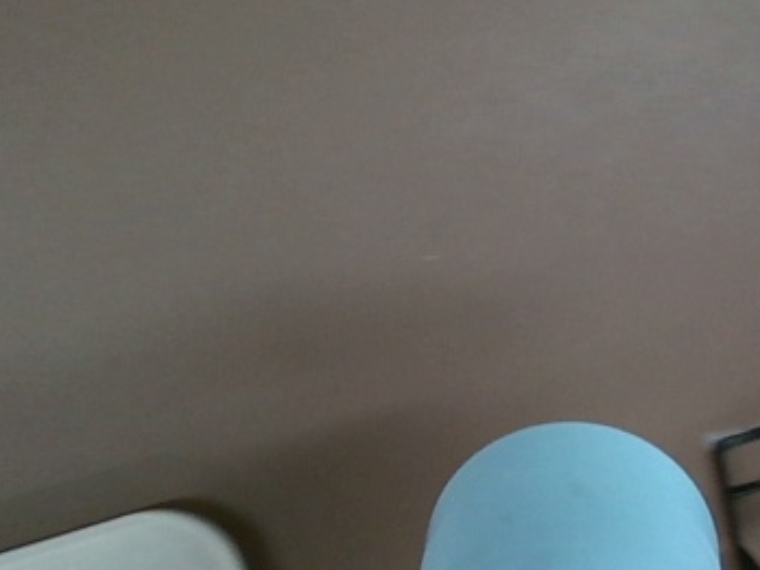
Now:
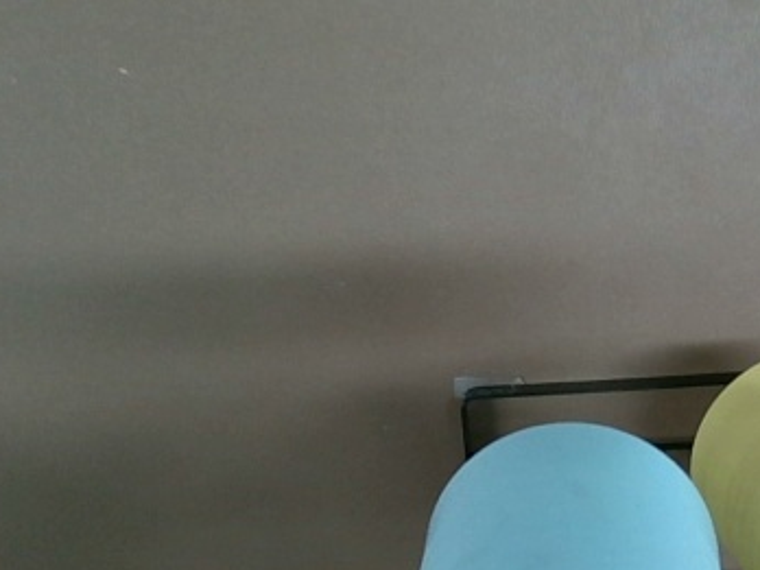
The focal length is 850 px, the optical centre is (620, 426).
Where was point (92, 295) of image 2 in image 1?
[425, 433]
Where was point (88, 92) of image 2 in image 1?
[407, 278]
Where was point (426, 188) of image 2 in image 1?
[667, 293]
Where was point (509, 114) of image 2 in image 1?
[721, 223]
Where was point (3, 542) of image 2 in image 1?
out of view
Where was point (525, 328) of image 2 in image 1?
[753, 383]
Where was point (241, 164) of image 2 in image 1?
[527, 306]
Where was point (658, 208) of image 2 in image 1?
out of view
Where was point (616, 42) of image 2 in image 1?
out of view
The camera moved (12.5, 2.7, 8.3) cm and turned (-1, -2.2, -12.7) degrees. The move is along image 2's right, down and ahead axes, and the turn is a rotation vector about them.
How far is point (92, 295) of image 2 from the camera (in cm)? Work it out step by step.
Match in image 1: (425, 433)
Lens distortion: small
With the camera's turn undone = (425, 433) rotated by (1, 2.2, 12.7) degrees = (464, 379)
Shift in x = 464 - 92 = 372 px
Pixels from centre = 464 - 620 = -156 px
Depth = (focal length · move right - pixels from centre · move ahead) / shift = (850 · 12.5 - (-156) · 8.3) / 372 = (10625 - (-1294.8)) / 372 = 11919.8 / 372 = 32.0 cm
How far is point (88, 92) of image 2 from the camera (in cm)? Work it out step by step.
Match in image 1: (407, 278)
Lens distortion: small
With the camera's turn undone = (407, 278) rotated by (1, 2.2, 12.7) degrees = (479, 225)
Shift in x = 479 - 88 = 391 px
Pixels from centre = 479 - 620 = -141 px
Depth = (focal length · move right - pixels from centre · move ahead) / shift = (850 · 12.5 - (-141) · 8.3) / 391 = (10625 - (-1170.3)) / 391 = 11795.3 / 391 = 30.2 cm
